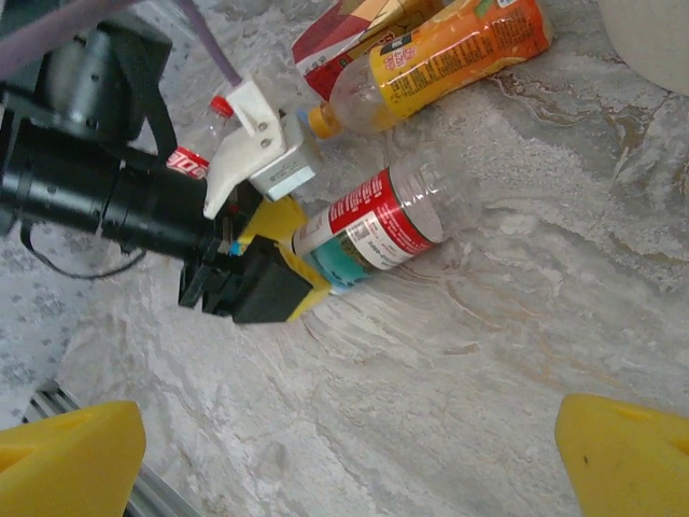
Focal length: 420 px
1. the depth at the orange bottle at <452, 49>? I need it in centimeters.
Depth: 30.2cm.
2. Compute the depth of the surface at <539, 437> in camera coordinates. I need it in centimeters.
The surface at <539, 437> sits about 23.2cm away.
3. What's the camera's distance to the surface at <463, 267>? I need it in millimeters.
I'd say 295mm.
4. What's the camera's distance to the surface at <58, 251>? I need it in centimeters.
Its depth is about 69.3cm.
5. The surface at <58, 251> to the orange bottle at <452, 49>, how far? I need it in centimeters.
Estimated: 69.3cm.
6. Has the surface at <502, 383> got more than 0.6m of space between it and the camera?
No
